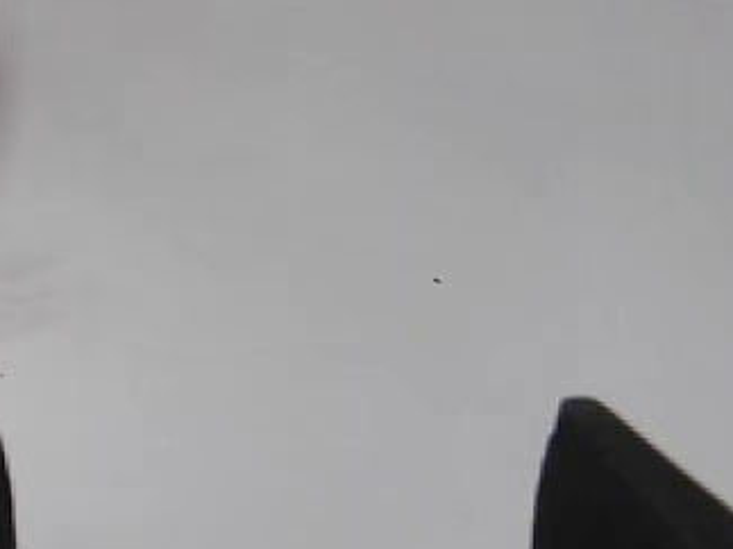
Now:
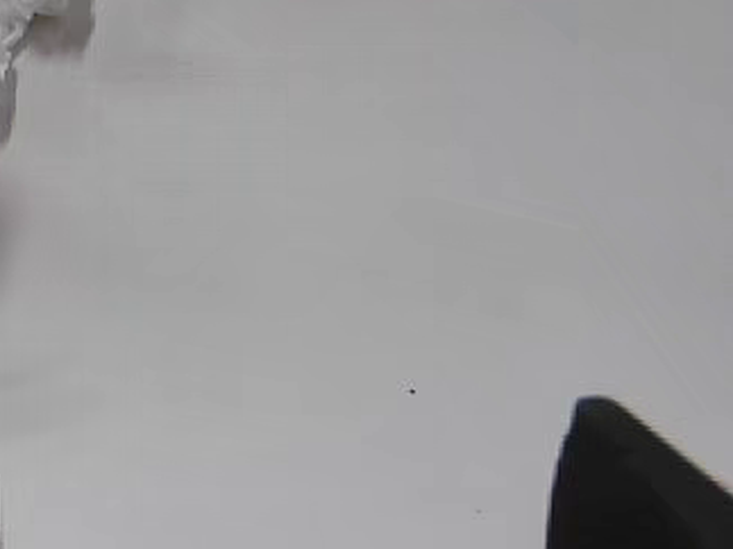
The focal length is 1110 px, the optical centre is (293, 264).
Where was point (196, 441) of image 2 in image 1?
[207, 334]
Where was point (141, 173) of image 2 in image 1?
[144, 23]
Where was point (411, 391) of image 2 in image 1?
[435, 275]
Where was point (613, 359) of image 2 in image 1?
[655, 235]
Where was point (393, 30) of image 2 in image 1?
out of view
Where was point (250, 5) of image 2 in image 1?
out of view
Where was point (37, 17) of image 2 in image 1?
out of view
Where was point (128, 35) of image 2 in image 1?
out of view
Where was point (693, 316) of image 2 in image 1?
out of view
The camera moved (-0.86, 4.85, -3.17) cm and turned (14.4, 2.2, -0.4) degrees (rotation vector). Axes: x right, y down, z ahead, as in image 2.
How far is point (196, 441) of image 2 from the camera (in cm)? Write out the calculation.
In image 1: (207, 334)
Lens distortion: small
Corrected for the turn = (207, 334) rotated by (-14.4, -2.2, 0.4) degrees = (157, 625)
Parallax in y = 625 - 441 = 184 px
Pixels from centre = 625 - 264 = 361 px
Depth = (focal length · move down - pixels from centre · move ahead) / parallax = (1110 · 4.85 - 361 · (-3.17)) / 184 = (5383.5 - (-1144.37)) / 184 = 6527.87 / 184 = 35.5 cm
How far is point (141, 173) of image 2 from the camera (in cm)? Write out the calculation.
In image 1: (144, 23)
Lens distortion: small
Corrected for the turn = (144, 23) rotated by (-14.4, -2.2, 0.4) degrees = (105, 304)
Parallax in y = 304 - 173 = 131 px
Pixels from centre = 304 - 264 = 40 px
Depth = (focal length · move down - pixels from centre · move ahead) / parallax = (1110 · 4.85 - 40 · (-3.17)) / 131 = (5383.5 - (-126.8)) / 131 = 5510.3 / 131 = 42.1 cm
